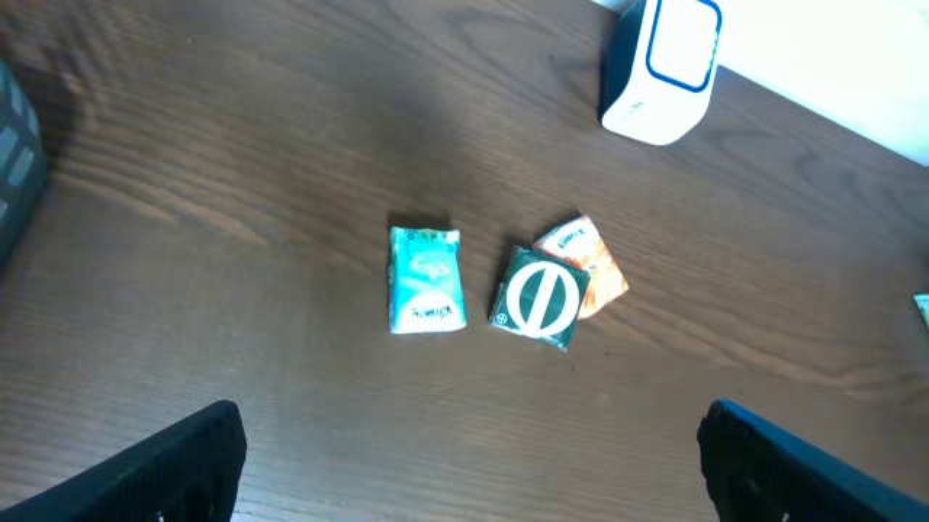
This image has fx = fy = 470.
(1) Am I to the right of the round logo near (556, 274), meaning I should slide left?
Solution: no
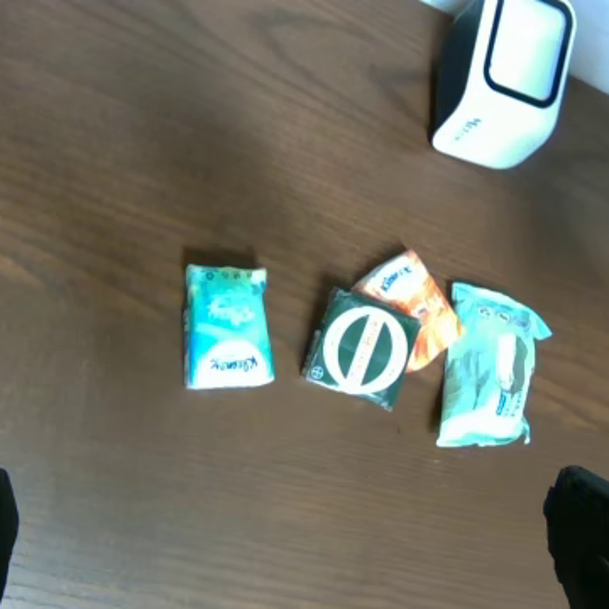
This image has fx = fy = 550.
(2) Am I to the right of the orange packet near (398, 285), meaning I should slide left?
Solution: no
